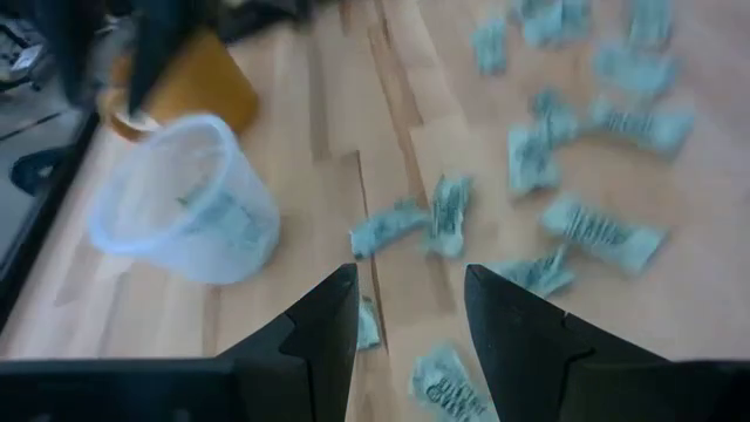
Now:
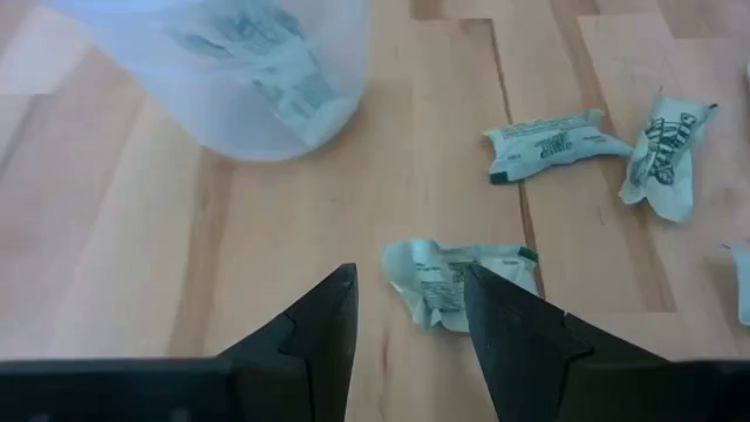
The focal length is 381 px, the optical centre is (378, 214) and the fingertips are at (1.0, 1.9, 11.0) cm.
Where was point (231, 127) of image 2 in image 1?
[214, 265]
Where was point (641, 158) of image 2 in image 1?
[433, 222]
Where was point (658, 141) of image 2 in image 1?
[439, 209]
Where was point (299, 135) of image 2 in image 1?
[250, 261]
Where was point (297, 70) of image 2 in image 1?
[240, 224]
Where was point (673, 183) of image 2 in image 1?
[454, 231]
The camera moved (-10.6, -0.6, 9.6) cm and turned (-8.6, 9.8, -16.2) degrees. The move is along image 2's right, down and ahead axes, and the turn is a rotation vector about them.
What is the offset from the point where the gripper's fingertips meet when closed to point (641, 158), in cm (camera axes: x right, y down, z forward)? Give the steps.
Same point in image 1: (433, 222)
Lens distortion: small
Without the rotation = (433, 222) rotated by (8.6, -9.8, 16.2) degrees = (372, 171)
Disparity in x = 372 - 641 = -269 px
Pixels from centre = 372 - 378 = -6 px
Depth = (focal length * move right - pixels from centre * move ahead) / disparity = (381 * (-10.6) - (-6) * 9.6) / (-269) = (-4038.6 - (-57.6)) / (-269) = -3981 / (-269) = 14.8 cm
Right of the camera ~ 10.4 cm
Down from the camera ~ -2.2 cm
Offset = (right, down, depth) - fingertips = (10.4, -2.2, 14.8) - (1.0, 1.9, 11.0) = (9.4, -4.1, 3.8) cm
Would closing now pinch that exact spot? no
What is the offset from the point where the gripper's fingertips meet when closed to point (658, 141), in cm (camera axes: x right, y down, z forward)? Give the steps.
Same point in image 1: (439, 209)
Lens distortion: small
Without the rotation = (439, 209) rotated by (8.6, -9.8, 16.2) degrees = (381, 160)
Disparity in x = 381 - 658 = -277 px
Pixels from centre = 381 - 378 = 3 px
Depth = (focal length * move right - pixels from centre * move ahead) / disparity = (381 * (-10.6) - 3 * 9.6) / (-277) = (-4038.6 - 28.8) / (-277) = -4067.4 / (-277) = 14.7 cm
Right of the camera ~ 11.0 cm
Down from the camera ~ -2.9 cm
Offset = (right, down, depth) - fingertips = (11.0, -2.9, 14.7) - (1.0, 1.9, 11.0) = (10.0, -4.8, 3.7) cm
Would closing now pinch that exact spot? no
